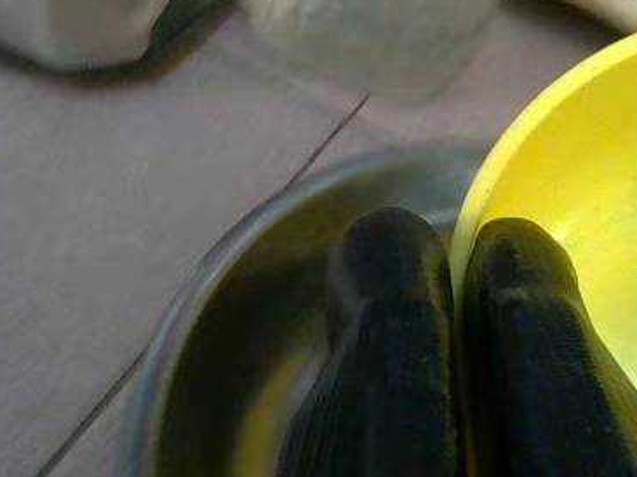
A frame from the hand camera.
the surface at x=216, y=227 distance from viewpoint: 18.7 centimetres
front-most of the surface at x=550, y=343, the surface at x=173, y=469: the surface at x=550, y=343
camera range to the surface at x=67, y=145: 20.0 centimetres
